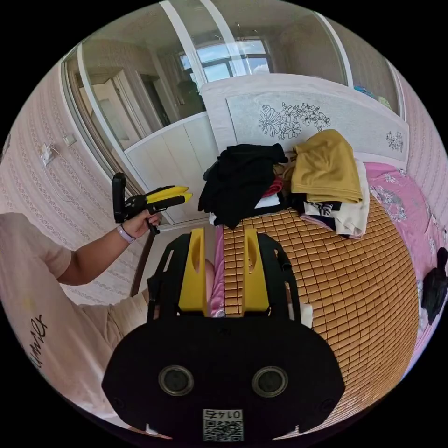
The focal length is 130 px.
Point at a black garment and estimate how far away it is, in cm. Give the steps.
Location: (241, 175)
Opposite edges: (217, 162), (263, 194)
Size in pixels = √((263 - 217)² + (194 - 162)²) = 56 px
Physical size ≈ 18.0 cm
Depth = focal length · physical size / size in pixels = 130 · 18.0 / 56 = 41.8 cm
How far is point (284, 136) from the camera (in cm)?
52.1
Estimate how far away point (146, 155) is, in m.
0.71
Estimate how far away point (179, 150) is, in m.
0.71
